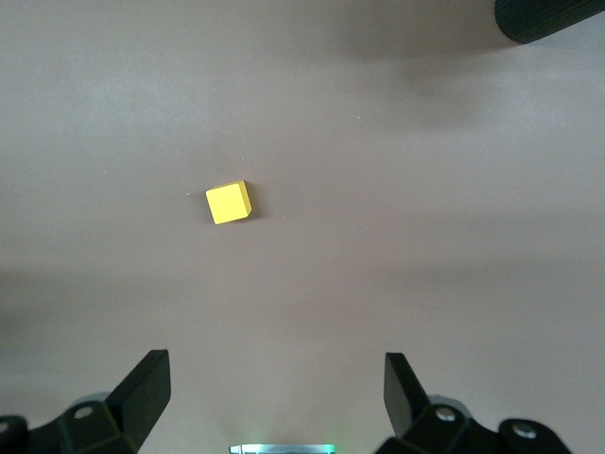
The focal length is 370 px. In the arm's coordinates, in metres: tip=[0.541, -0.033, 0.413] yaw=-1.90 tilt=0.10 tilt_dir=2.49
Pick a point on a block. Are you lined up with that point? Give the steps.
Block: at (229, 202)
Going straight down, the gripper lands at: (303, 211)
Gap right in the picture: about -0.103 m
Gap up in the picture: about 0.022 m
Picture right, in the arm's axes = (cos(yaw), sin(yaw)) = (cos(-1.90), sin(-1.90)) = (-0.323, -0.946)
Picture up, in the arm's axes = (-sin(yaw), cos(yaw)) = (0.946, -0.323)
Move = gap right * picture right + gap up * picture up = -0.103 * (-0.323, -0.946) + 0.022 * (0.946, -0.323) = (0.054, 0.090) m
Target = tip + move = (0.541, -0.033) + (0.054, 0.090) = (0.595, 0.057) m
Length of the move = sqrt(0.054^2 + 0.090^2) = 0.105 m
Lined up (within 0.02 m)? 0.105 >= 0.02, so no
